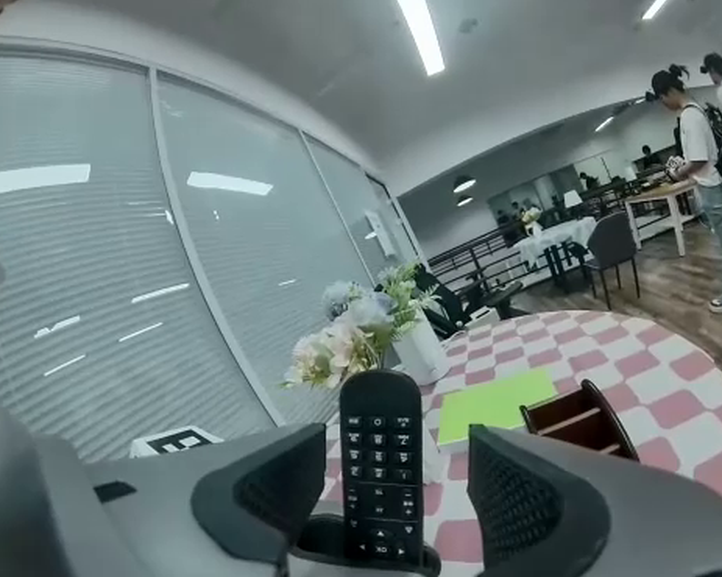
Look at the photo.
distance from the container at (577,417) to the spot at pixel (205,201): 42.8 inches.
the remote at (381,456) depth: 3.7 inches.
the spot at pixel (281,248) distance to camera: 39.9 inches.
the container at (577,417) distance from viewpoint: 7.2 inches.
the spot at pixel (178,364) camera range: 19.9 inches.
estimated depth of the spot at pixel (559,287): 92.6 inches.
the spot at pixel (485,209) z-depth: 145.2 inches.
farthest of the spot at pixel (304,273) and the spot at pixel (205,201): The spot at pixel (304,273).
